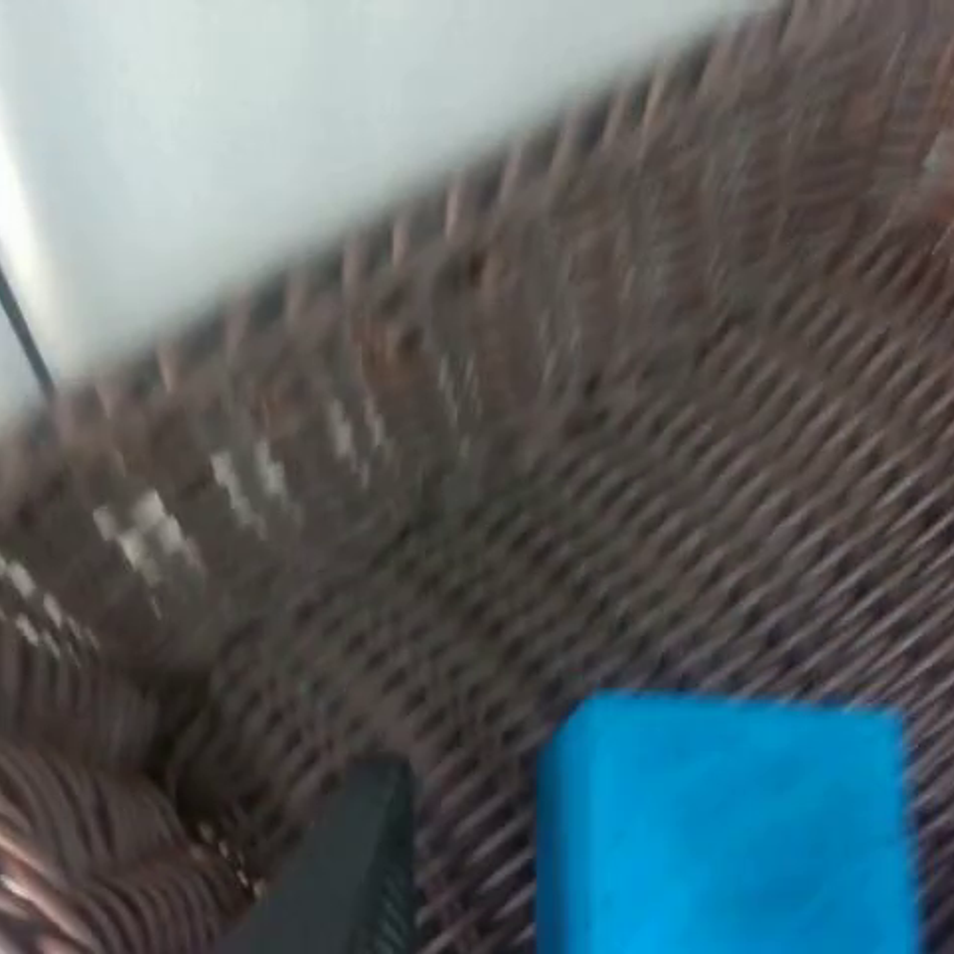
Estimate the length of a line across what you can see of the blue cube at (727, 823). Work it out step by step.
Actual size ~ 6.0 cm
Endpoints: (537, 823), (905, 823)
Size in pixels = 905 - 537 = 368 px
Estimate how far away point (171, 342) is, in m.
0.205
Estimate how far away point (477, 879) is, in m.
0.228
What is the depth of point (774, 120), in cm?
24.4
